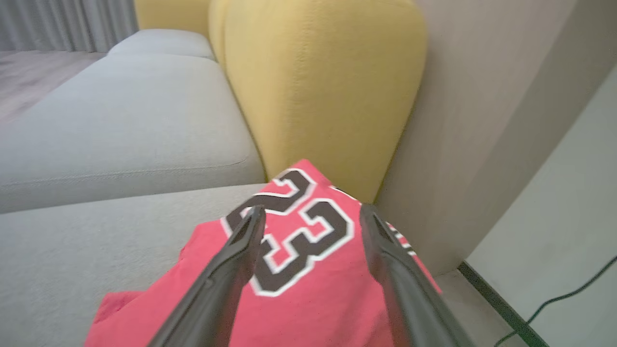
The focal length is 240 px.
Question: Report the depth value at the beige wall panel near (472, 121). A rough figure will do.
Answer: approximately 43 cm

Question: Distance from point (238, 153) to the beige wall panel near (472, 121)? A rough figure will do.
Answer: approximately 47 cm

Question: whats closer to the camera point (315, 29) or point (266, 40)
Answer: point (315, 29)

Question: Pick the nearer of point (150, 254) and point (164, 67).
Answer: point (150, 254)

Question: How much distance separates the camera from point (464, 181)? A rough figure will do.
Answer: approximately 46 cm

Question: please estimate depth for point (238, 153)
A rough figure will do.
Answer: approximately 53 cm

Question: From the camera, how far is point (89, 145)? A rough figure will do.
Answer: approximately 43 cm

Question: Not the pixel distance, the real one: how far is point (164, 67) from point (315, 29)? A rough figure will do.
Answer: approximately 80 cm

